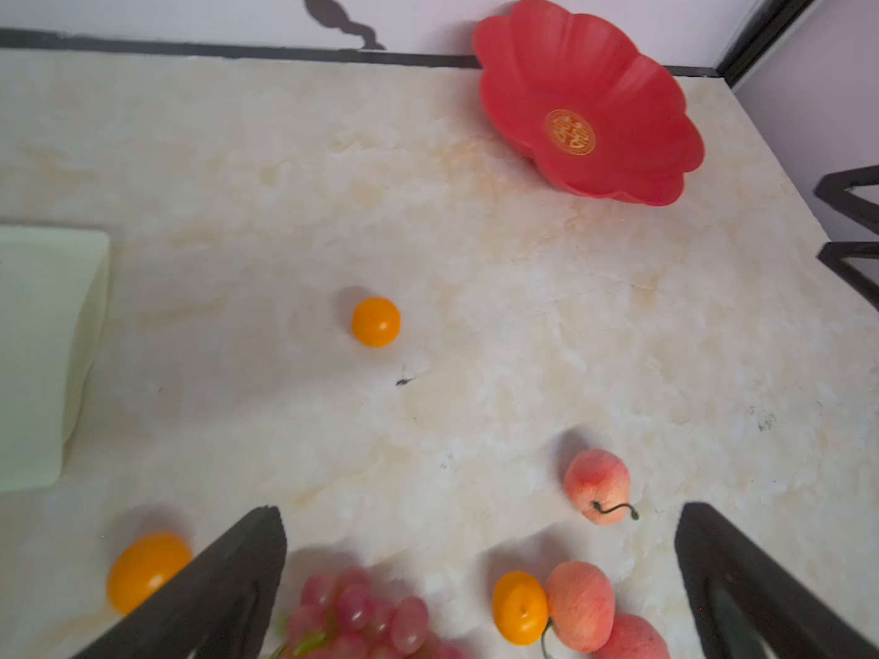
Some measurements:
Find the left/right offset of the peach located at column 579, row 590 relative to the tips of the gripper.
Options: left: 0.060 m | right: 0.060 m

right: 0.060 m

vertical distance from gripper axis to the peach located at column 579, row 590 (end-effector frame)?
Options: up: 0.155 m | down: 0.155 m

down: 0.155 m

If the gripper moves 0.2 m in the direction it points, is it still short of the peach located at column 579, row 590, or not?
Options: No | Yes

No

